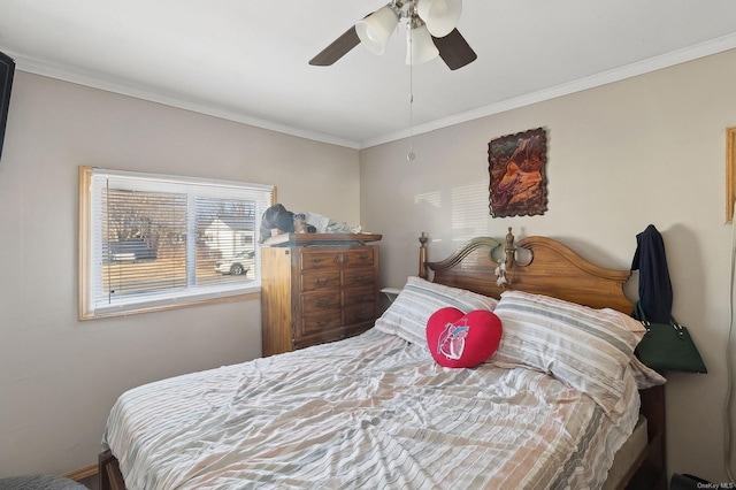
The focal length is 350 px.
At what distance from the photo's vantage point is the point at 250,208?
2.90 meters

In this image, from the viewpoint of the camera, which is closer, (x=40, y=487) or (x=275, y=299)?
(x=40, y=487)

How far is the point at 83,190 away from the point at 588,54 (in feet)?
9.94

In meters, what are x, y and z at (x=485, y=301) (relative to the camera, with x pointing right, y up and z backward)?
(0.80, -0.38, -2.34)

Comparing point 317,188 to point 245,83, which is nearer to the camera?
point 245,83

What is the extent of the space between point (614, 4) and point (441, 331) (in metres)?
1.77

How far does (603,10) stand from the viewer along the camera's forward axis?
1540 mm

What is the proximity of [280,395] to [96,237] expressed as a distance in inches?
63.8

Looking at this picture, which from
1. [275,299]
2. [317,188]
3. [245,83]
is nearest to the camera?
[245,83]

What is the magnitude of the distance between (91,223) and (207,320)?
99cm

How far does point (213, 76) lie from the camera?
2.15 m

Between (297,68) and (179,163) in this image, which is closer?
(297,68)

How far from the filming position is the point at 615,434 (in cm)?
148

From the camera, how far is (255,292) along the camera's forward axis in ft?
9.50

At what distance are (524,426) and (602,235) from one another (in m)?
1.44

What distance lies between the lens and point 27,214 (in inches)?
76.7

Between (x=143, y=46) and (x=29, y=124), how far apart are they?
834mm

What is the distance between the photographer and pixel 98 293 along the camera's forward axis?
2205 millimetres

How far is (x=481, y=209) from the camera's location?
271cm

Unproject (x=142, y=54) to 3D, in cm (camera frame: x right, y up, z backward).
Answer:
(-123, 103, -188)

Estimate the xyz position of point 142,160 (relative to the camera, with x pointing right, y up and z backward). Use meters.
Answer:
(-1.52, 0.57, -2.32)

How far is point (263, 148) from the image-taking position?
116 inches

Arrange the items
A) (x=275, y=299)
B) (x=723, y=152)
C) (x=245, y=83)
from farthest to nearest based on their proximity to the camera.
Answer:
(x=275, y=299) > (x=245, y=83) > (x=723, y=152)
